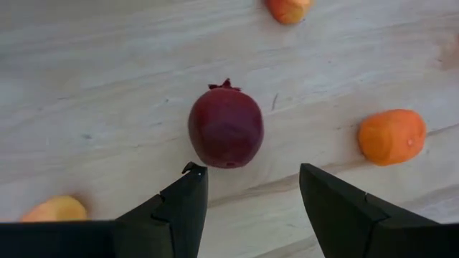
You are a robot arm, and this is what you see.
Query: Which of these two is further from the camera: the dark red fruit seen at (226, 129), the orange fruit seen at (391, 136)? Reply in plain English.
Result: Between the dark red fruit seen at (226, 129) and the orange fruit seen at (391, 136), the one lying at greater depth is the orange fruit.
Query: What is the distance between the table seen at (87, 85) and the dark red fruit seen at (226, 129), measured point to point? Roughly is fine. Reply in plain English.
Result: As the crow flies, the table seen at (87, 85) to the dark red fruit seen at (226, 129) is 10 cm.
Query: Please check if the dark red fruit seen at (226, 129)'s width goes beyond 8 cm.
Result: No
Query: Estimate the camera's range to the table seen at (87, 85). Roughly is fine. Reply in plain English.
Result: Seen from the camera, the table seen at (87, 85) lies at a depth of 16 cm.
